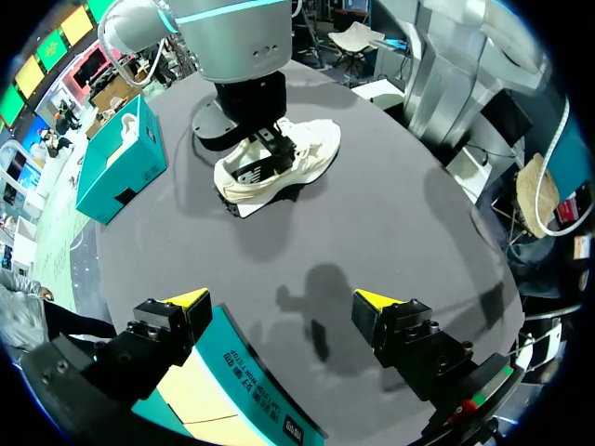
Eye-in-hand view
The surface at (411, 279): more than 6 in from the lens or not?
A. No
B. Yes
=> B
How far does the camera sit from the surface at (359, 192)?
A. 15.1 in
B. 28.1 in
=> A
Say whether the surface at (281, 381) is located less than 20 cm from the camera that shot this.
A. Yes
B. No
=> B
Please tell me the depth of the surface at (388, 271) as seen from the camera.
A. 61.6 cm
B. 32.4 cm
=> B
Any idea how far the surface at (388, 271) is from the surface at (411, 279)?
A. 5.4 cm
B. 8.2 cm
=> A
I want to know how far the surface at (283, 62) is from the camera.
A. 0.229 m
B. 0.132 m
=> B
